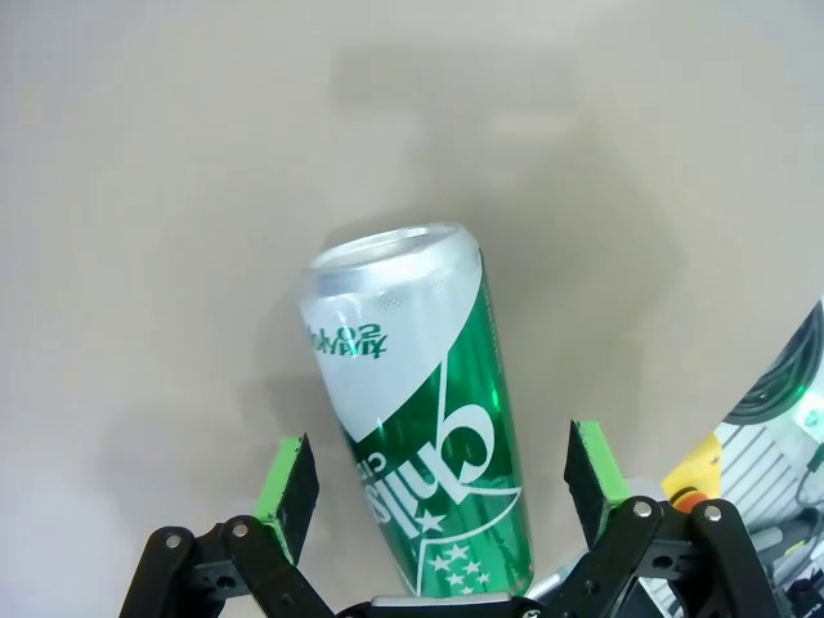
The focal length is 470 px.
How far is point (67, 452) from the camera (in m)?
0.171
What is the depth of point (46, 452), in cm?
17.1
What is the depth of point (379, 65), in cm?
13.4
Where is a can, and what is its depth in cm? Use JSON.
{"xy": [395, 305], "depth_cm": 10.6}
